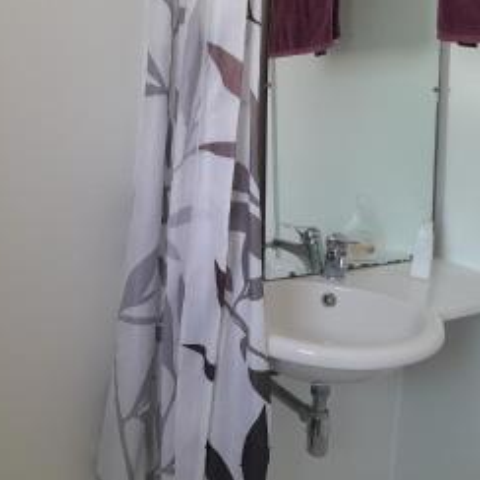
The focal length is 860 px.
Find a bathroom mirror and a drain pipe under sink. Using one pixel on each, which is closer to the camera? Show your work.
Bathroom mirror: at (357, 105), depth ≈ 243.2 cm
Drain pipe under sink: at (309, 416), depth ≈ 217.1 cm
Comparison: 217.1 < 243.2
Closer: drain pipe under sink
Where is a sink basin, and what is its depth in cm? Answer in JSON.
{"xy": [345, 331], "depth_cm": 224.6}
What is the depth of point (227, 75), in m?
1.824
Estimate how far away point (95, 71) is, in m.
2.029
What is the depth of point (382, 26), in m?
2.473
